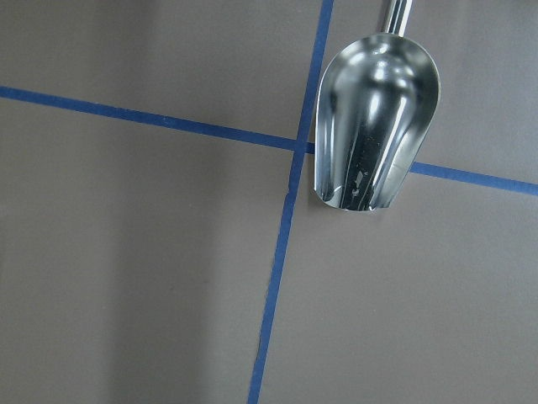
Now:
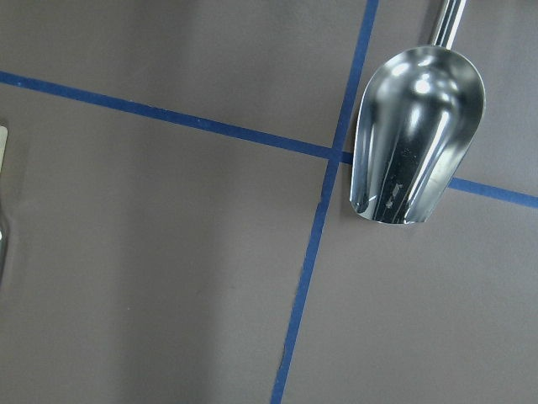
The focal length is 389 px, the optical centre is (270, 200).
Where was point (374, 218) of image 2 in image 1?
[341, 206]
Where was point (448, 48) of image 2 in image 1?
[401, 35]
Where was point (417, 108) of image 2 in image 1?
[376, 96]
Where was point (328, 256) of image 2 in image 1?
[299, 246]
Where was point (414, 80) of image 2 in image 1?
[371, 68]
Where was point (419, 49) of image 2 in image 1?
[373, 37]
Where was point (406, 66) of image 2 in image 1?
[362, 54]
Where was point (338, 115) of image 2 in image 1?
[301, 107]
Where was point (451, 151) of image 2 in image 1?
[412, 135]
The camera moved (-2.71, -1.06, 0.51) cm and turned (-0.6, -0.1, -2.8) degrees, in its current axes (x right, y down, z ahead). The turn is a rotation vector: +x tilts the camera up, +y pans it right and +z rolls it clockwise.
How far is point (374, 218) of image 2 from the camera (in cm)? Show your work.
Match in image 1: (341, 206)
Lens distortion: small
Corrected for the turn = (341, 206) rotated by (0.6, 0.1, 2.8) degrees = (341, 205)
Disparity in x = 341 − 374 = -33 px
Pixels from centre = 341 − 270 = 71 px
Depth = (focal length × move right − pixels from centre × move ahead) / disparity = (389 × (-2.71) − 71 × 0.51) / (-33) = (-1054.19 − 36.21) / (-33) = -1090.4 / (-33) = 33.0 cm
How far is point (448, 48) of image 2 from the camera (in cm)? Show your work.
Match in image 1: (401, 35)
Lens distortion: small
Corrected for the turn = (401, 35) rotated by (0.6, 0.1, 2.8) degrees = (410, 37)
Disparity in x = 410 − 448 = -38 px
Pixels from centre = 410 − 270 = 140 px
Depth = (focal length × move right − pixels from centre × move ahead) / disparity = (389 × (-2.71) − 140 × 0.51) / (-38) = (-1054.19 − 71.4) / (-38) = -1125.59 / (-38) = 29.6 cm
